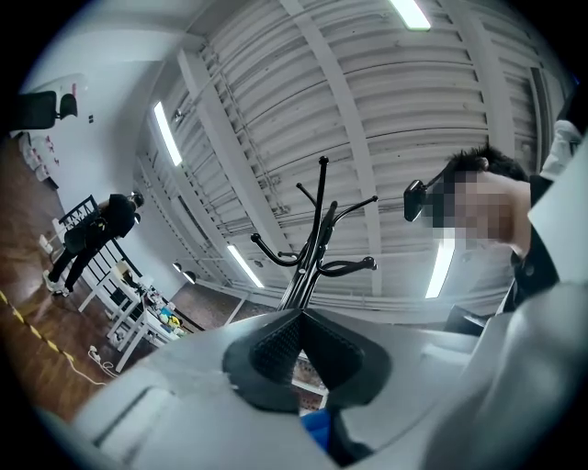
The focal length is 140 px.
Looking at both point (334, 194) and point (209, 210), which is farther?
point (209, 210)

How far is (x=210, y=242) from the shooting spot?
3434 millimetres

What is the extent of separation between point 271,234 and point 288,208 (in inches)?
20.31

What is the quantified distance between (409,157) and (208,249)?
4.888 meters

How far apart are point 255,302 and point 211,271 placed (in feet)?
7.054

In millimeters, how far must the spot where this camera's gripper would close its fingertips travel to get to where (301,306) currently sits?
140

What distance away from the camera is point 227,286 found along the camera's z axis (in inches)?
179.85

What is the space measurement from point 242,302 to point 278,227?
2.924m

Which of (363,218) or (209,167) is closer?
(363,218)

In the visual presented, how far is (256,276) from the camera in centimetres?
281.2

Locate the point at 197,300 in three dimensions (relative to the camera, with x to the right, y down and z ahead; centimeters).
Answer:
(-414.7, 241.8, 449.5)

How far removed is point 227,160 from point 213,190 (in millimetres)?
1227

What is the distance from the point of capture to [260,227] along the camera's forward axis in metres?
2.192

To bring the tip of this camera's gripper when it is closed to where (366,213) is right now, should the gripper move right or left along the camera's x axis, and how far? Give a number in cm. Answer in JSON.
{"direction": "right", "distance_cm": 77.2}

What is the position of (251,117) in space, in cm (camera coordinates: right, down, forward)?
(-68.3, -169.8, 146.4)

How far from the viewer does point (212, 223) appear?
125.26 inches

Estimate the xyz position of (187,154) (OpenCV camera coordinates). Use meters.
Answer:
(-2.430, -1.844, 2.194)

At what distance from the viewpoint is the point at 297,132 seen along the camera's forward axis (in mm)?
1452

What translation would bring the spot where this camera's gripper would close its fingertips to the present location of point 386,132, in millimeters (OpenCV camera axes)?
(903, -1208, 1005)

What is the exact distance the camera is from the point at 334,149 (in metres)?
1.436

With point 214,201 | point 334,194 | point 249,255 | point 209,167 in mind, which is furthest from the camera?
point 249,255

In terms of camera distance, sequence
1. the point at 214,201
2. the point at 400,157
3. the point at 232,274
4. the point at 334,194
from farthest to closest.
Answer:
the point at 232,274 → the point at 214,201 → the point at 334,194 → the point at 400,157

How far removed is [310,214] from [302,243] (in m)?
0.669

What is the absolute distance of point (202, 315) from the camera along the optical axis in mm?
3809

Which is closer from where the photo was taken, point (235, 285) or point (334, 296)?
point (334, 296)

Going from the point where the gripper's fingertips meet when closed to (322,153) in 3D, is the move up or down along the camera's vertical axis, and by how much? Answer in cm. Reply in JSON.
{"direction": "up", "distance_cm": 111.2}

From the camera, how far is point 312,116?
1.275 meters
